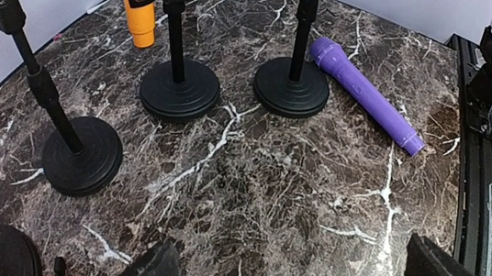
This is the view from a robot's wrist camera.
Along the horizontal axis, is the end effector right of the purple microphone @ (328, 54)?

no

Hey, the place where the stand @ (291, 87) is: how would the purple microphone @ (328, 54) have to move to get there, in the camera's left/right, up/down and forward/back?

left 5.7 centimetres, down 5.1 centimetres, back 3.4 centimetres

